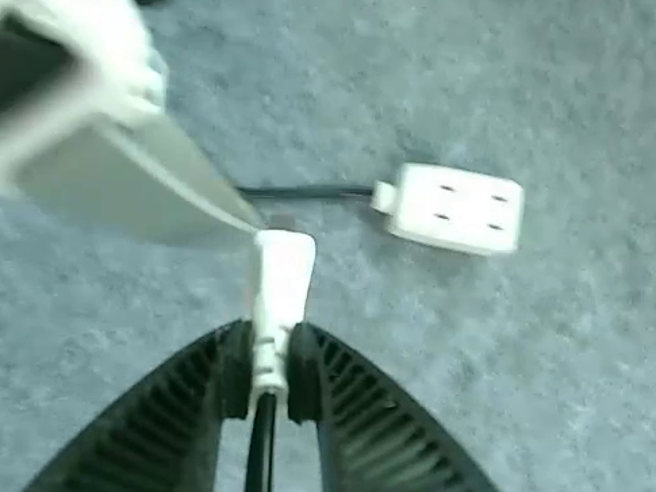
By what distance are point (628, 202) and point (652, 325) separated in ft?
0.18

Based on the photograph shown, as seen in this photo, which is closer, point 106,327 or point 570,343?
point 106,327

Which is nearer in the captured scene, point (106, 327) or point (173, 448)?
point (173, 448)

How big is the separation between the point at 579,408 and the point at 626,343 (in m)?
0.04

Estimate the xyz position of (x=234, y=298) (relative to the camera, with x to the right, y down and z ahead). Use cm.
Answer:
(-3.6, 2.0, 23.6)

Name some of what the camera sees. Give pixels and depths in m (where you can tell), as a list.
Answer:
- white two-prong plug (280,279)
- white outlet block (452,207): 0.238 m

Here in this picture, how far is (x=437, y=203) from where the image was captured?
0.24m

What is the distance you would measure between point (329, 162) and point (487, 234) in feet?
0.23

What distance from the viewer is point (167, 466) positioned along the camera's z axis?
0.290 ft

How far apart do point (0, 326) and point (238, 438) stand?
96mm

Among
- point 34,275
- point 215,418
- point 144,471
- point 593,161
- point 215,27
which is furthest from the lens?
point 593,161

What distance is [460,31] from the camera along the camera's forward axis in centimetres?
26.8

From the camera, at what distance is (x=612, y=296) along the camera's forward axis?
266 mm

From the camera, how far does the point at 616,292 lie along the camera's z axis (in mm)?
266

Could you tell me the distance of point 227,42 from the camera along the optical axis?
247mm

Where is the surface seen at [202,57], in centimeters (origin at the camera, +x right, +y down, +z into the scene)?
(-5.1, -7.7, 24.5)

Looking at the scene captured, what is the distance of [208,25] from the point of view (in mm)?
247

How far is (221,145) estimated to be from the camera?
242mm
